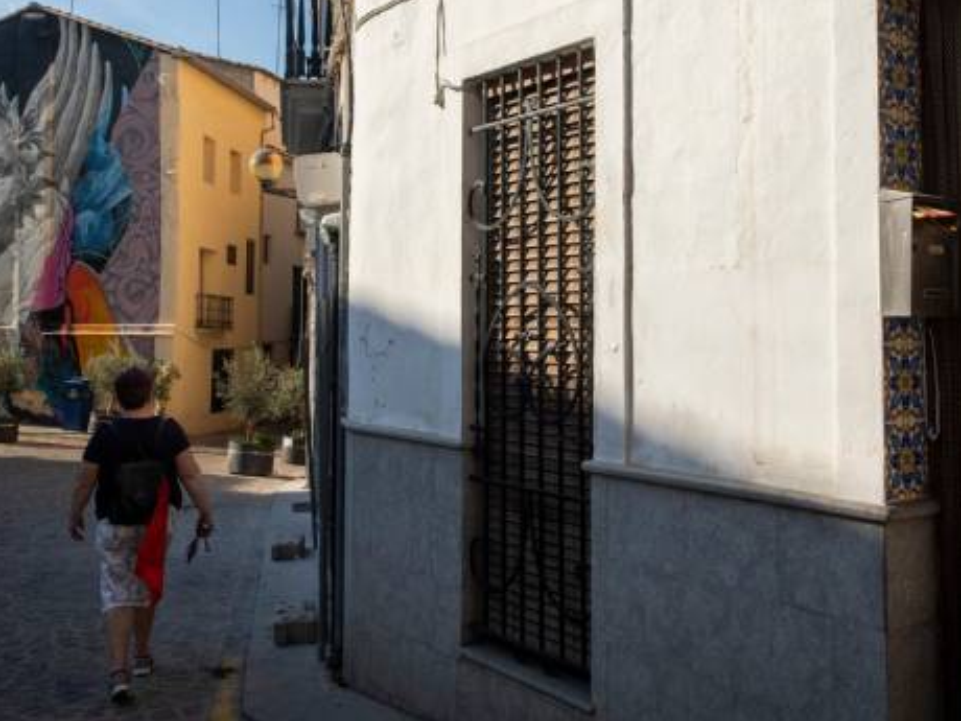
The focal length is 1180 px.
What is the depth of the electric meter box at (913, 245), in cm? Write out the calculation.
Edges: (918, 192), (918, 318)
Actual size ≈ 37.6 cm
Size in the image = 318 − 192 = 126 px
Distance from the camera = focal length × actual size / size in the image = 1180 × 37.6 / 126 = 352.1 cm
